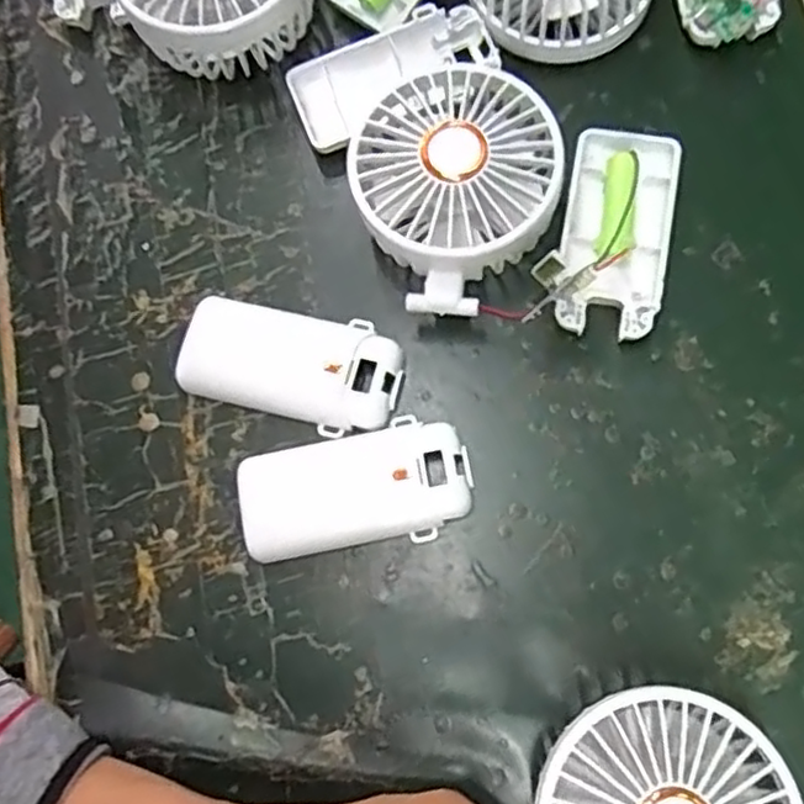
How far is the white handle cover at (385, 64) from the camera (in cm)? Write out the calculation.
Edges: (299, 117), (485, 24)
Real span ~ 9.7 cm
Apparent span = sqrt((485 - 299)**2 + (117 - 24)**2) = 208 px
Focal length ~ 800 px
Distance = focal length * real span / apparent span = 800 * 9.7 / 208 = 37.3 cm
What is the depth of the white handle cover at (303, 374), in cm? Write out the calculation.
Edges: (186, 332), (399, 394)
Real span ~ 9.5 cm
Apparent span = sqrt((399 - 186)**2 + (394 - 332)**2) = 222 px
Distance = focal length * real span / apparent span = 800 * 9.5 / 222 = 34.2 cm
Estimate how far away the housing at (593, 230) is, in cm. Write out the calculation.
Edges: (607, 129), (579, 336)
Real span ~ 9.2 cm
Apparent span = sqrt((607 - 579)**2 + (336 - 129)**2) = 209 px
Distance = focal length * real span / apparent span = 800 * 9.2 / 209 = 35.2 cm
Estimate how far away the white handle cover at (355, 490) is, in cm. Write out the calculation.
Edges: (240, 517), (470, 468)
Real span ~ 9.7 cm
Apparent span = sqrt((470 - 240)**2 + (517 - 468)**2) = 235 px
Distance = focal length * real span / apparent span = 800 * 9.7 / 235 = 33.0 cm
